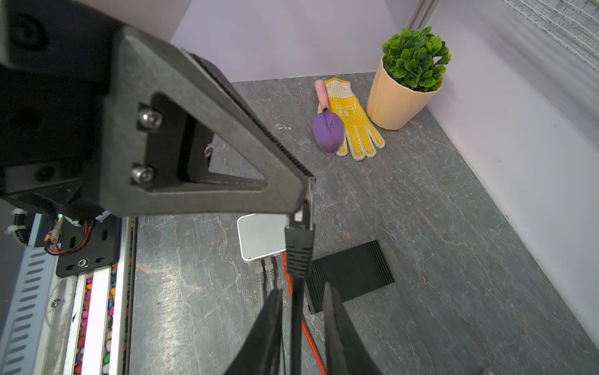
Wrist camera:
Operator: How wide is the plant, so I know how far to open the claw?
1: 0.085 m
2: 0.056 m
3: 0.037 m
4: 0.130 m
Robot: 4
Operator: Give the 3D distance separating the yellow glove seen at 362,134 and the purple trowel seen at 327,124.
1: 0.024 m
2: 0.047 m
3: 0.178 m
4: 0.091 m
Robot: 4
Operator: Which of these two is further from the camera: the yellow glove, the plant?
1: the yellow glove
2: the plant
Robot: 1
